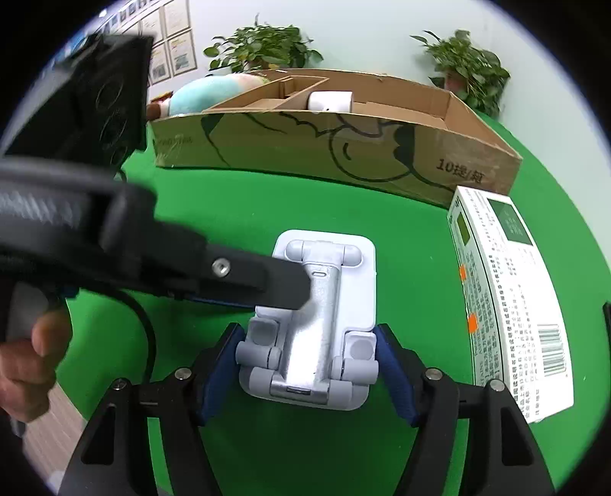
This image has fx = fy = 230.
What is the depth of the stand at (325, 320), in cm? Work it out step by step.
Physical span ≈ 6.2 cm
Edge pixels: (255, 310), (374, 327)
Apparent span = √((374 - 255)² + (327 - 310)²) = 120 px
Depth = focal length × physical span / apparent span = 230 × 6.2 / 120 = 11.9 cm
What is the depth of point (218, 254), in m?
0.07
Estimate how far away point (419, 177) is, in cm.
18.7
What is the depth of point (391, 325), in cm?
13.1
